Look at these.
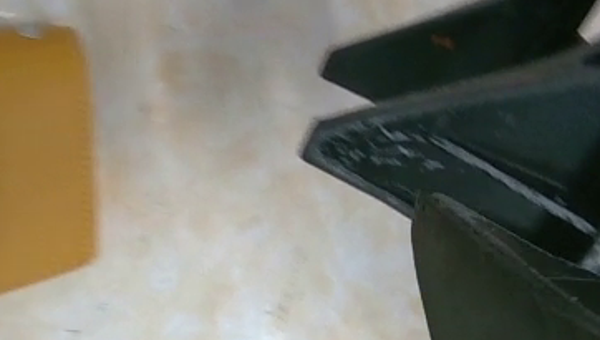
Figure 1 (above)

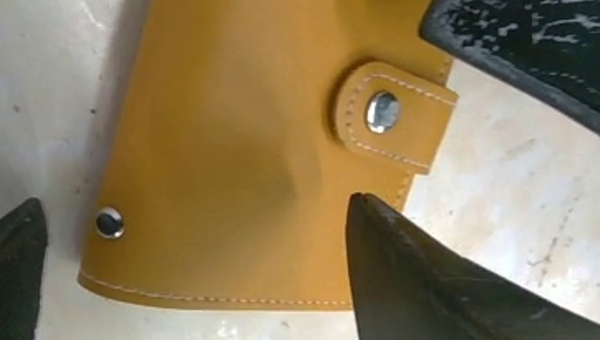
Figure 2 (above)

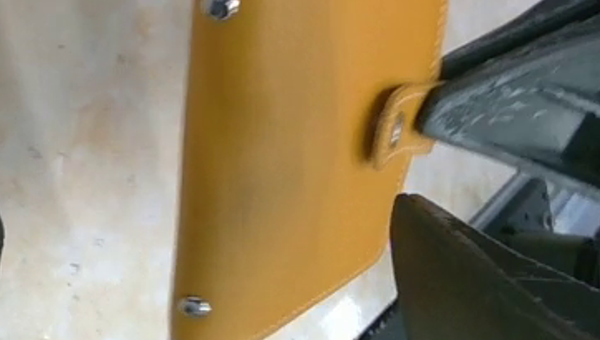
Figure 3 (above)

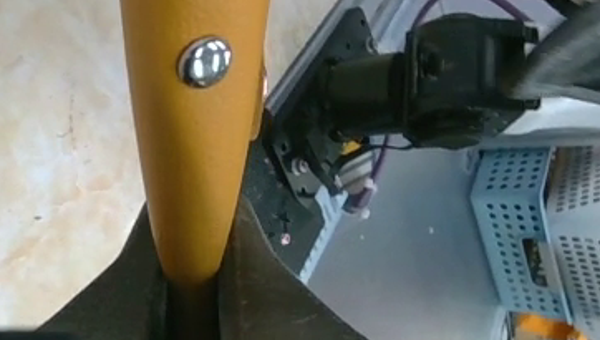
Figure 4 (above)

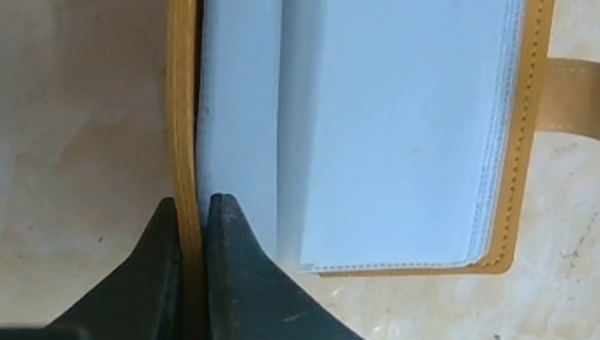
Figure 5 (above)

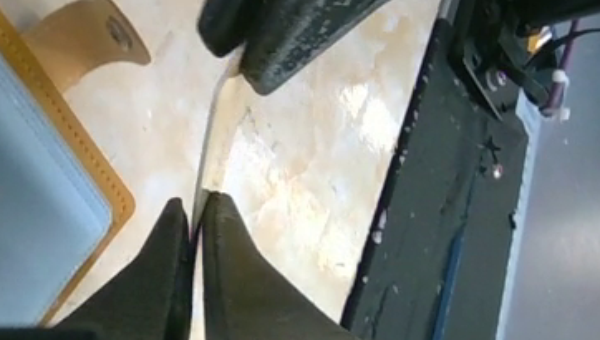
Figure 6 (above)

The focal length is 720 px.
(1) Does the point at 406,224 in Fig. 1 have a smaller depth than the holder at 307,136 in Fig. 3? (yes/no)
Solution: No.
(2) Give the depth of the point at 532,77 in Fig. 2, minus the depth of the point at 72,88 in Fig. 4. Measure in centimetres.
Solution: -21.1 centimetres.
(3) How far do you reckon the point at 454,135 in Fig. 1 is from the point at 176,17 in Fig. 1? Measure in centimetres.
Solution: 11.5 centimetres.
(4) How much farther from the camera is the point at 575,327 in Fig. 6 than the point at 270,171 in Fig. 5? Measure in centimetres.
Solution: 34.4 centimetres.
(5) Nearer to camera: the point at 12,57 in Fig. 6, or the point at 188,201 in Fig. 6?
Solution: The point at 12,57 in Fig. 6.
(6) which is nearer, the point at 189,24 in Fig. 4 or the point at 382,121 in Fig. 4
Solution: The point at 189,24 in Fig. 4.
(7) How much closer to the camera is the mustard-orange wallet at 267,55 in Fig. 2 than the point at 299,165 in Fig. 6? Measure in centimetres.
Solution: 14.8 centimetres.
